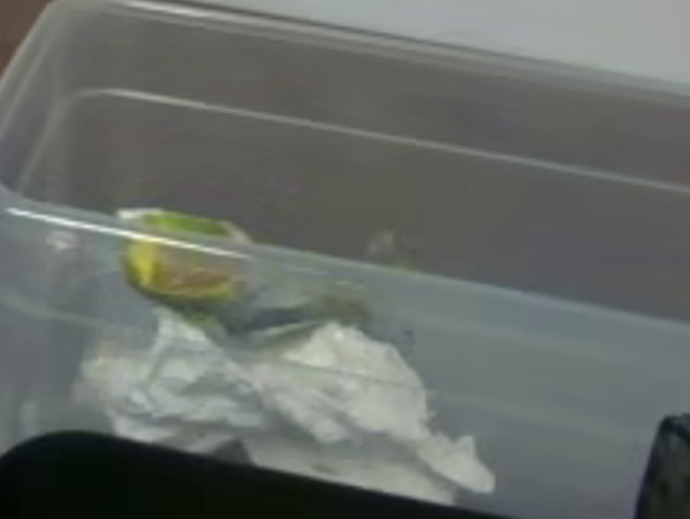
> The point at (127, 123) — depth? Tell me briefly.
About 0.351 m from the camera.
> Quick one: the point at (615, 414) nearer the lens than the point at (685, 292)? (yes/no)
yes
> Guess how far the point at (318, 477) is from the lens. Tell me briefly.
It's roughly 0.299 m from the lens.
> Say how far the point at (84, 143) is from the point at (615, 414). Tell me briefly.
That's roughly 0.172 m.
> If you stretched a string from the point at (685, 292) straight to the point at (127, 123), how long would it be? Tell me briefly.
Close to 0.198 m.
